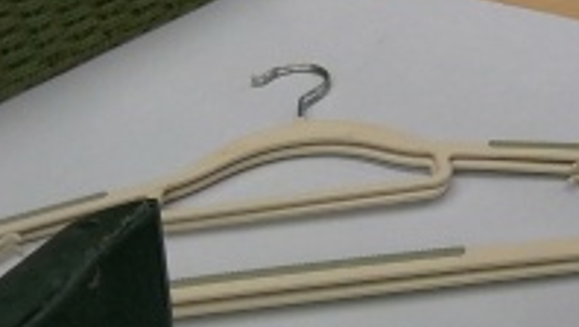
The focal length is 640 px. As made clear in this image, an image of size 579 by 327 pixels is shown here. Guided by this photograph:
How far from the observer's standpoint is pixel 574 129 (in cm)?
33.3

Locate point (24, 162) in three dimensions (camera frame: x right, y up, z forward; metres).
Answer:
(-0.153, 0.000, 0.405)

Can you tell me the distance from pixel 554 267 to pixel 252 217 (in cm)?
14.6

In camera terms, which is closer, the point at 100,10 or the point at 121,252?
the point at 121,252

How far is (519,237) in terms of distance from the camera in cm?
27.7

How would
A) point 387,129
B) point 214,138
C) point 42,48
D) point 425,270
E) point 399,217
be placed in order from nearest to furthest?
point 425,270, point 399,217, point 387,129, point 214,138, point 42,48

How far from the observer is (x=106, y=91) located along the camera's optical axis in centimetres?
46.1

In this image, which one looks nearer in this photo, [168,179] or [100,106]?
[168,179]

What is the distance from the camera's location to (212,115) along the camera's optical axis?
0.412 m

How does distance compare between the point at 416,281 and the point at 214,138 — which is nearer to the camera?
the point at 416,281

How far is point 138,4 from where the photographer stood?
514 mm

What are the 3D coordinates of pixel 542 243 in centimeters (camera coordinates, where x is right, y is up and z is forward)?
(11.0, -3.5, 26.2)

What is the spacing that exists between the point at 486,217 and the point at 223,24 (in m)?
0.302

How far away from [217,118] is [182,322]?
162 mm

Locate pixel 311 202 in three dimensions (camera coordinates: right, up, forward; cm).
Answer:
(1.2, -2.0, 31.8)

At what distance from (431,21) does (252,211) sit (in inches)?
9.03

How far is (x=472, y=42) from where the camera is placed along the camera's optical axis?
43.2 centimetres

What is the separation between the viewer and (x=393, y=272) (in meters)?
0.266

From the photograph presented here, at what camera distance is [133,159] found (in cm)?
38.7

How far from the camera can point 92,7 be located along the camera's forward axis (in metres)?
0.492

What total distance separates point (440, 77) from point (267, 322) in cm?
20.9

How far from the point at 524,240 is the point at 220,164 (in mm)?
166

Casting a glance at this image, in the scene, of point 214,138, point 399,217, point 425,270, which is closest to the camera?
point 425,270
